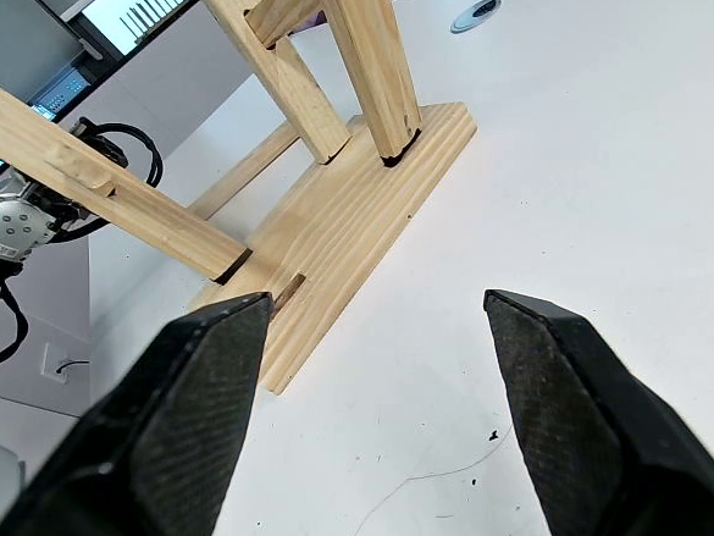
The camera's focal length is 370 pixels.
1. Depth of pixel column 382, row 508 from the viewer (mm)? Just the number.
150
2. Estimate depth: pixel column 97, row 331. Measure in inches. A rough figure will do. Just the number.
18
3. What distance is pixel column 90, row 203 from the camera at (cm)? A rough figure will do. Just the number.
26
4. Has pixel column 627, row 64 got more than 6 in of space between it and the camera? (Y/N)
Y
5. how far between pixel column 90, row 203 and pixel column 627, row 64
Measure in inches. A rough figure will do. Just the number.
14
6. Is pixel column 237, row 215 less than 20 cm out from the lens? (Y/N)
N
